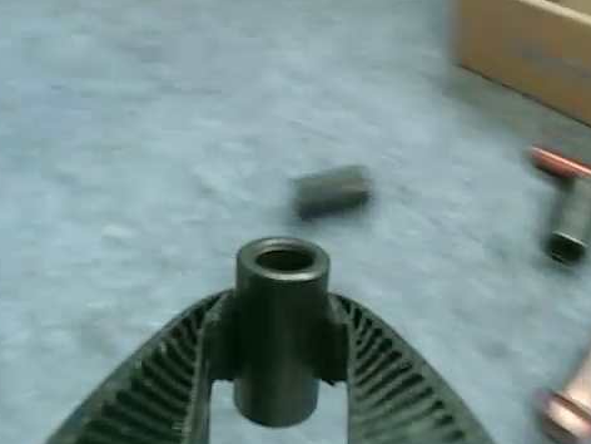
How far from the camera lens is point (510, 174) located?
24.8 centimetres

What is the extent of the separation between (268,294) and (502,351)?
0.134 meters

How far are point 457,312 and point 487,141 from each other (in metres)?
0.089

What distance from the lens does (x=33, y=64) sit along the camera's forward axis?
1.147ft

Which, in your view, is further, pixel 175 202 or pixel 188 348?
pixel 175 202

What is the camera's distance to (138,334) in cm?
23.6

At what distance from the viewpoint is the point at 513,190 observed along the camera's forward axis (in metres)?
0.243

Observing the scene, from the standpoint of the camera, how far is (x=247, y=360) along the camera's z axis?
0.114 m

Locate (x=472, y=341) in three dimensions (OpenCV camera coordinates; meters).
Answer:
(0.066, 0.045, 0.211)

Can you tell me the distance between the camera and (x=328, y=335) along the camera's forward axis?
114 millimetres

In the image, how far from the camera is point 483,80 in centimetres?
28.1

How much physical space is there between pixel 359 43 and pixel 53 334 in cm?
21.2

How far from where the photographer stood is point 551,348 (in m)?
0.204

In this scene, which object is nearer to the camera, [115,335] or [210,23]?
[115,335]

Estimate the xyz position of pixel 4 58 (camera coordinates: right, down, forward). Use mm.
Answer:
(-182, -102, 358)

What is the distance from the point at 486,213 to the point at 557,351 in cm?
6.3

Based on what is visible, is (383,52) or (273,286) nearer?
(273,286)
